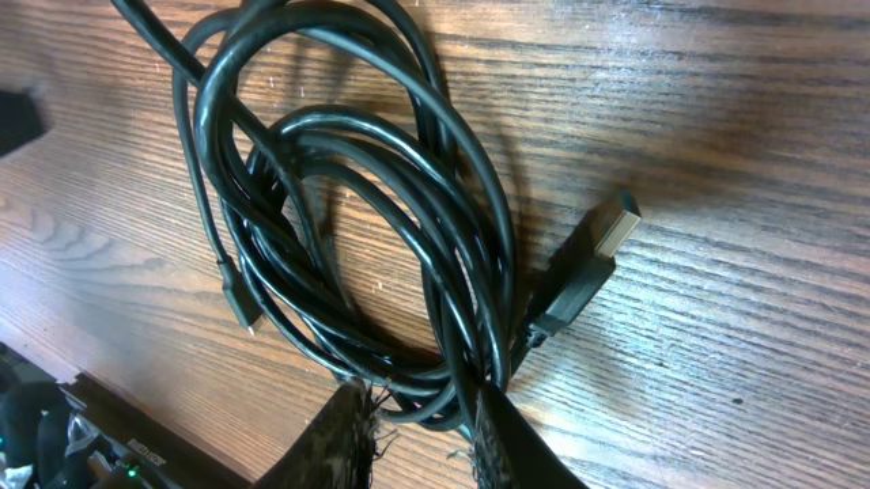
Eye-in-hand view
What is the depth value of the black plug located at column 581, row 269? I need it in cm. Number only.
10.3
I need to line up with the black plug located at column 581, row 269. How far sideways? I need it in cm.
right by 3.5
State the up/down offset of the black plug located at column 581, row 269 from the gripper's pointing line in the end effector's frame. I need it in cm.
up by 2.2
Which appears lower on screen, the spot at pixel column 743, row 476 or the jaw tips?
the spot at pixel column 743, row 476
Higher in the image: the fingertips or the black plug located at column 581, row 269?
the black plug located at column 581, row 269
